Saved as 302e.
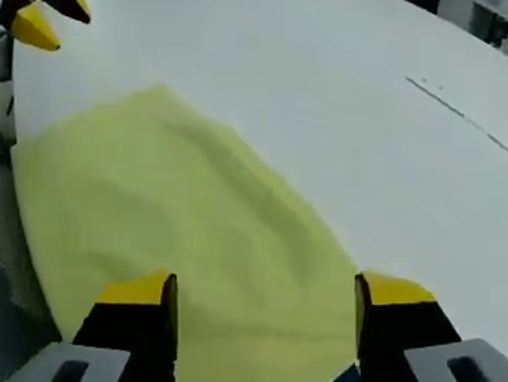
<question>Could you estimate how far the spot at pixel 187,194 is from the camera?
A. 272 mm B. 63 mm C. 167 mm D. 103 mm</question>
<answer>A</answer>
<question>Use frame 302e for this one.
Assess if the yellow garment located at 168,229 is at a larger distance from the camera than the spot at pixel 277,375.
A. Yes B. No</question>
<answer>A</answer>
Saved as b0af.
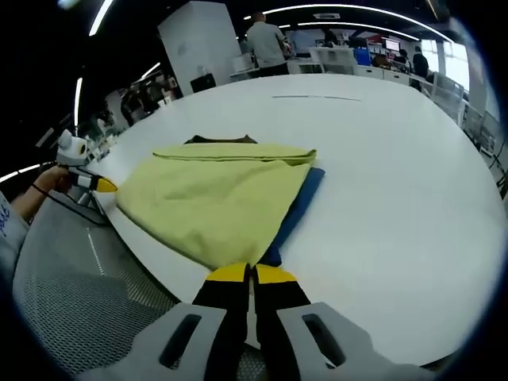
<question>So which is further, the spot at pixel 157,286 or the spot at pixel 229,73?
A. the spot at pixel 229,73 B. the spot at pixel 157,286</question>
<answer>A</answer>
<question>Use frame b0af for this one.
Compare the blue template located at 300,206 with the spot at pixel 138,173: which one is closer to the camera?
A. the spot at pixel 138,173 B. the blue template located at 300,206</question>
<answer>B</answer>
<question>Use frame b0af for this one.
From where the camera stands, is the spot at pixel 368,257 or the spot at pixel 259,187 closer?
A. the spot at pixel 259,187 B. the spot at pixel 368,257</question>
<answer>B</answer>
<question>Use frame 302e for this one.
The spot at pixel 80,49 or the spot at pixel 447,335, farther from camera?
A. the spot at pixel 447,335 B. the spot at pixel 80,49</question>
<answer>B</answer>
